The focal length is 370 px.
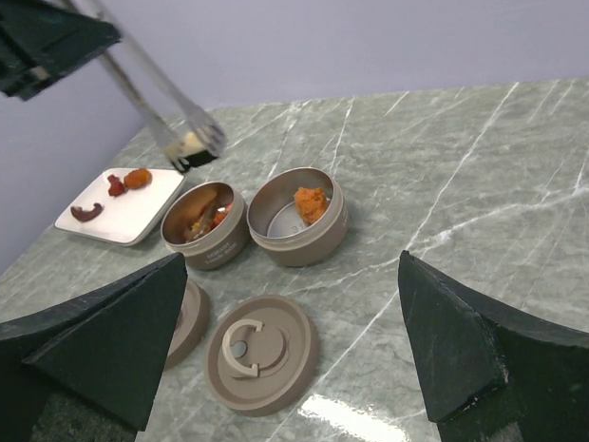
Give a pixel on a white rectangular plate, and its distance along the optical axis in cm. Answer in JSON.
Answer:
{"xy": [134, 220], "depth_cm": 61.6}

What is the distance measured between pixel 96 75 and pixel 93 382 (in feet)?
2.998

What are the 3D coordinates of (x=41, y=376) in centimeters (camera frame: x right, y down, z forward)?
(-4.7, 2.9, 7.0)

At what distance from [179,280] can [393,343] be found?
0.248 meters

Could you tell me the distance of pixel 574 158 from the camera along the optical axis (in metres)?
0.382

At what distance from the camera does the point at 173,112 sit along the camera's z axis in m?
0.879

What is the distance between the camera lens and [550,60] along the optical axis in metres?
0.458

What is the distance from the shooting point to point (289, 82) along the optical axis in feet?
2.209

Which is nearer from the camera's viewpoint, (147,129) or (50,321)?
(50,321)

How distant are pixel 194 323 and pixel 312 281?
0.451 ft

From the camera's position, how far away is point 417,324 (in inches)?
4.80

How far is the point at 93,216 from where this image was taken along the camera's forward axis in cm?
67.0

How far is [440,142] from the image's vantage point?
47.5 cm

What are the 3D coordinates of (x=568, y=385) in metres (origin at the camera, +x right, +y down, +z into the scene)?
(0.039, 0.023, 0.052)

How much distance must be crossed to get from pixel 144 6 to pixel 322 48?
359mm

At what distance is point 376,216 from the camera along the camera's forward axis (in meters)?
0.437

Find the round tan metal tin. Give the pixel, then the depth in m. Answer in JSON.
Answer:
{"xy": [216, 249], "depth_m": 0.452}

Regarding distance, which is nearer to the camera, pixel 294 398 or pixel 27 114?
pixel 294 398

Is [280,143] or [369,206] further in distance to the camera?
[280,143]
